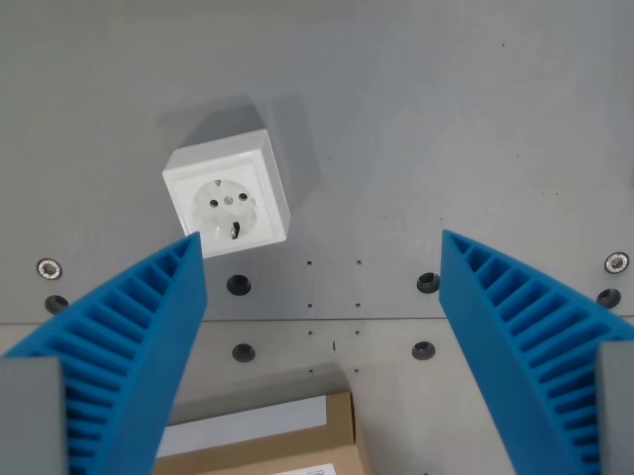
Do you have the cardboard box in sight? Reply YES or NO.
YES
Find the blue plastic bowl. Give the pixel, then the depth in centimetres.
not in frame
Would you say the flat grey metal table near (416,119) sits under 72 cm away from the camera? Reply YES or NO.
YES
